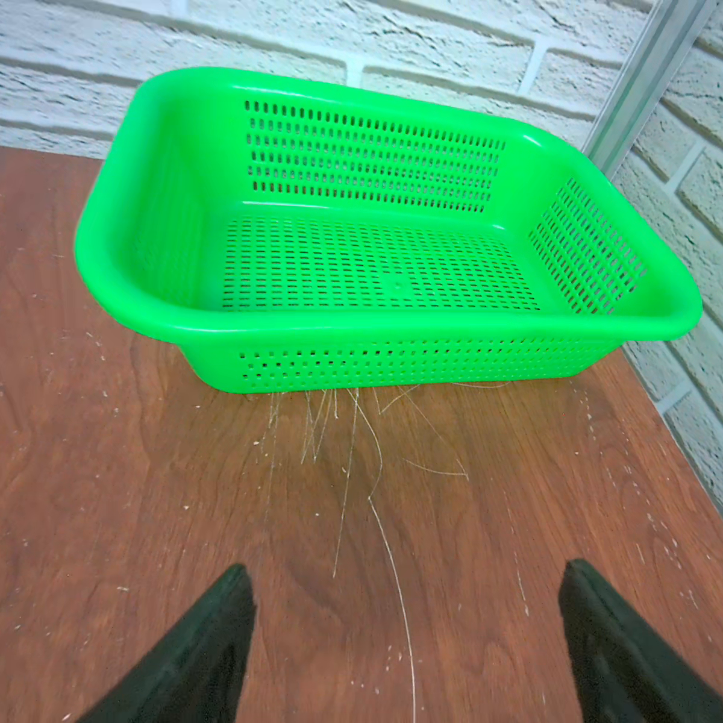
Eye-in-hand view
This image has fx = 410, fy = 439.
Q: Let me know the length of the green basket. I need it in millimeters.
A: 370
